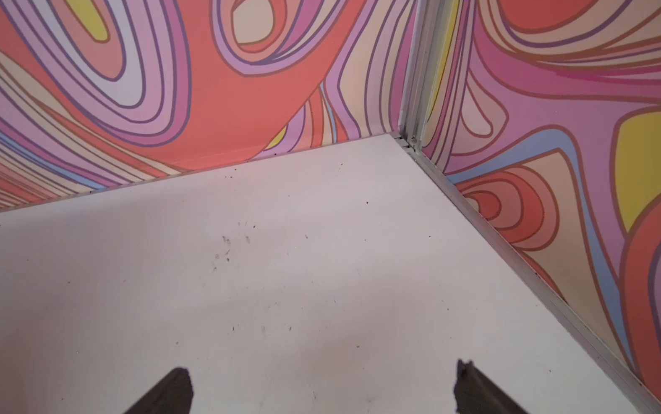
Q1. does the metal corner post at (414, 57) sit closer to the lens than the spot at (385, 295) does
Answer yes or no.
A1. No

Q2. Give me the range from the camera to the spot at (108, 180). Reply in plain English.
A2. 17.7 inches, roughly.

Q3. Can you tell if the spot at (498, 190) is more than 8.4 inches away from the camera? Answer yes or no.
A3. Yes

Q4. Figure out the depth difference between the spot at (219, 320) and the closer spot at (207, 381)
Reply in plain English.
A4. Something like 1.6 inches.

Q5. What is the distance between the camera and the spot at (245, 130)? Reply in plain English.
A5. The depth is 18.7 inches.

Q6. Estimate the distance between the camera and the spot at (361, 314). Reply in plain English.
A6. Roughly 11.0 inches.

